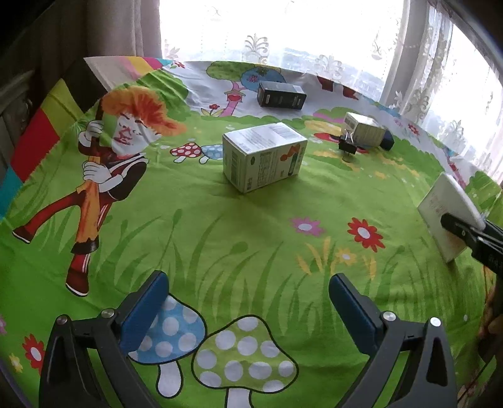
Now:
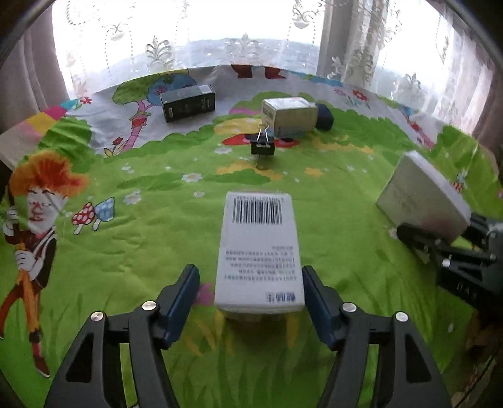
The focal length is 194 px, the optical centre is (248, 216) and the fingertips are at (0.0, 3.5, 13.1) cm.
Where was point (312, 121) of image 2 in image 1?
[379, 139]
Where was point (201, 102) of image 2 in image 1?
[293, 98]
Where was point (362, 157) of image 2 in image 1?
[412, 176]
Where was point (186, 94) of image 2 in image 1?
[283, 88]
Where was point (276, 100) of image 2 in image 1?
[355, 115]
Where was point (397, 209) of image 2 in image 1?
[432, 214]
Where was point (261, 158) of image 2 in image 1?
[345, 154]
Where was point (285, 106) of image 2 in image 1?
[363, 121]
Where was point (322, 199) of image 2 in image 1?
[385, 192]
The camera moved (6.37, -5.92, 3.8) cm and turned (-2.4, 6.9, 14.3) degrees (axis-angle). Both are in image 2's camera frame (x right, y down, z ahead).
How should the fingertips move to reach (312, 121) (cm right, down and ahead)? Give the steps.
Match in image 1: (379, 139)
Lens distortion: too large to triangulate
Depth: about 23.9 cm
Right of the camera: about 9.0 cm
Down from the camera: about -13.3 cm
From the fingertips = (right, down, depth) - fingertips = (9.0, -13.3, 23.9) - (0.0, 3.5, 13.1) = (9.0, -16.8, 10.8) cm
Between the fingers? no
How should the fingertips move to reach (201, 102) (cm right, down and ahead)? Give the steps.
Match in image 1: (293, 98)
Lens distortion: too large to triangulate
Depth: about 25.8 cm
Right of the camera: about -7.3 cm
Down from the camera: about -17.8 cm
From the fingertips = (right, down, depth) - fingertips = (-7.3, -17.8, 25.8) - (0.0, 3.5, 13.1) = (-7.3, -21.3, 12.7) cm
Between the fingers? no
